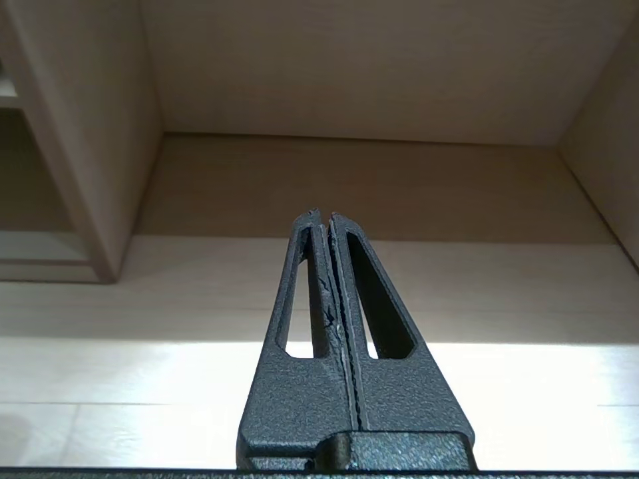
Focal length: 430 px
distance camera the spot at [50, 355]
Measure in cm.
The spot at [50, 355] sits about 75.1 centimetres away.
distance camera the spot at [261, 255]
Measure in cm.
The spot at [261, 255] sits about 94.1 centimetres away.
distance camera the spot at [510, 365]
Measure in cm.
The spot at [510, 365] sits about 82.4 centimetres away.
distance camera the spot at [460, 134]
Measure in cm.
The spot at [460, 134] sits about 125.3 centimetres away.
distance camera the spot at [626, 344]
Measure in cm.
The spot at [626, 344] sits about 88.5 centimetres away.
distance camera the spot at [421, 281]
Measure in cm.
The spot at [421, 281] sits about 93.1 centimetres away.
